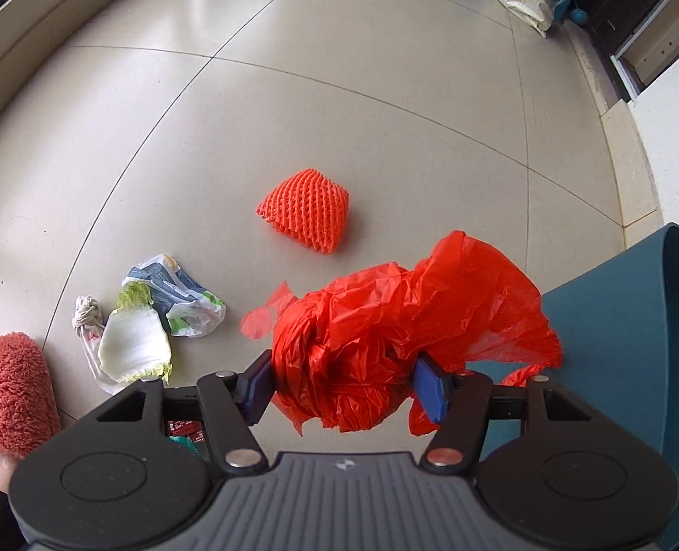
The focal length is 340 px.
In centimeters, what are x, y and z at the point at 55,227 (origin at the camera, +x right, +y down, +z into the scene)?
(-40.1, -6.6, 35.4)

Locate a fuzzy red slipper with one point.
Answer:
(13, 393)

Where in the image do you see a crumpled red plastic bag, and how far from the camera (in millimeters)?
(371, 341), 119 millimeters

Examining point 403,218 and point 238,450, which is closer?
point 238,450

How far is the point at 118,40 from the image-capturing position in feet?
1.55

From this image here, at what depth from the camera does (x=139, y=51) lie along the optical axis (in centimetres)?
46.6

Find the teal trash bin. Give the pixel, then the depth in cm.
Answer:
(623, 317), 15.5 cm

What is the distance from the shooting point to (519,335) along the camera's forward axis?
0.12 metres

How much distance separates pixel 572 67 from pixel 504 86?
1.505 feet

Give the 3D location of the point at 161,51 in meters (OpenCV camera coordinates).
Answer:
(-0.335, -0.415, 0.472)

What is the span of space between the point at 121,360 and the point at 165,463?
33.6cm

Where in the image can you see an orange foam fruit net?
[308,214]

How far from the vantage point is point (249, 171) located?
0.42 meters

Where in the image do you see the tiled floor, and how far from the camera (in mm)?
[348, 121], 475 mm

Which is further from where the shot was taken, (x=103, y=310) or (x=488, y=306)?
(x=103, y=310)

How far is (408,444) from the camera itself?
35.1 centimetres

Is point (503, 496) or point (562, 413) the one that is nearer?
point (503, 496)

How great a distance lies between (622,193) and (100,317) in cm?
94.6

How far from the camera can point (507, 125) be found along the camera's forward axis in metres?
0.54

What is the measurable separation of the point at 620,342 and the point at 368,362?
0.17 metres

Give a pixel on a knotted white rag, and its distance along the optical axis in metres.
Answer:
(87, 313), 0.302 metres

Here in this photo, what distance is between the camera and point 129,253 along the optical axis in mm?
366

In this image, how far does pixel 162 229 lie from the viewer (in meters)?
0.38
